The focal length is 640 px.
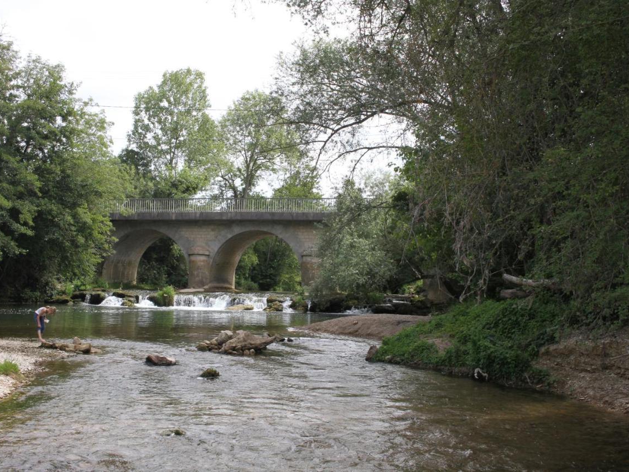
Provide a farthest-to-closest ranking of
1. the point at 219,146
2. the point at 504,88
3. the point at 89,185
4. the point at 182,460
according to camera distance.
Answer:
the point at 219,146 > the point at 89,185 > the point at 504,88 > the point at 182,460

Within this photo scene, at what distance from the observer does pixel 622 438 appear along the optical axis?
21.5ft

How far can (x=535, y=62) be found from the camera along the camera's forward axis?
6.27 meters

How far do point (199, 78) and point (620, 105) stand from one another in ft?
156

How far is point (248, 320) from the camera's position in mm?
21311

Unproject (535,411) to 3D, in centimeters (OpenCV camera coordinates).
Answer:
(266, 212, 773)

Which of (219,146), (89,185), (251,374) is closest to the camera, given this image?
(251,374)

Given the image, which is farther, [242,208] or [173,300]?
[242,208]

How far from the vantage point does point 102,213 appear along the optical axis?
28.5 meters

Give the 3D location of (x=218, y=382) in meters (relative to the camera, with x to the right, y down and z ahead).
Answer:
(-1.38, 2.12, 9.21)

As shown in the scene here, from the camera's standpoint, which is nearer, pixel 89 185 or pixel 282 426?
pixel 282 426

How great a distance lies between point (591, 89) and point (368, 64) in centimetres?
551

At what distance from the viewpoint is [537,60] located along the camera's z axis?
6251mm

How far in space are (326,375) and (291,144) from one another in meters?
4.31

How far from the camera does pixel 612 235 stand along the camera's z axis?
6.06 metres

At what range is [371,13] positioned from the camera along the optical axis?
689 cm

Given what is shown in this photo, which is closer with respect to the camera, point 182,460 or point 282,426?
point 182,460

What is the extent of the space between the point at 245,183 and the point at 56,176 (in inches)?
860

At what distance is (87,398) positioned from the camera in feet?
25.6

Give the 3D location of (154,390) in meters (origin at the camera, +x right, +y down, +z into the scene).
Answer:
(-2.14, 2.06, 8.49)

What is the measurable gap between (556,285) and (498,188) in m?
2.41

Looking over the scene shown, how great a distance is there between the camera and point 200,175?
154ft

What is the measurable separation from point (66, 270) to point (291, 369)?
19.5 meters
